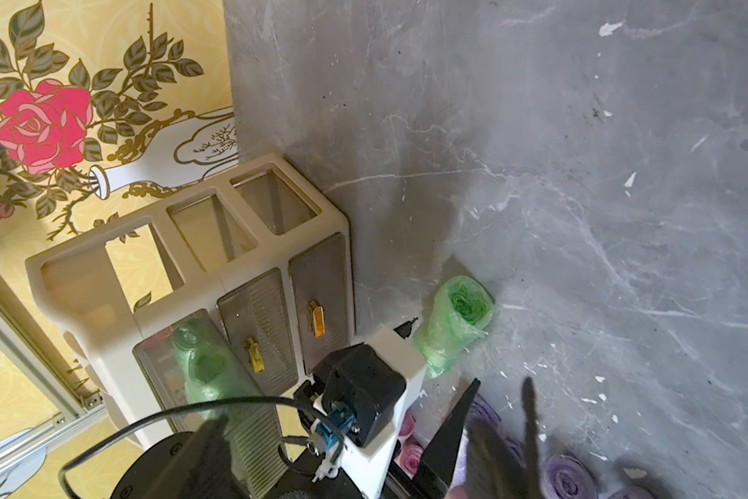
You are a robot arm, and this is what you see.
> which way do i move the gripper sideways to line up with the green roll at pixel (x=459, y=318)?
right
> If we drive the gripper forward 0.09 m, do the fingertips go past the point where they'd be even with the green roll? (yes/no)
no
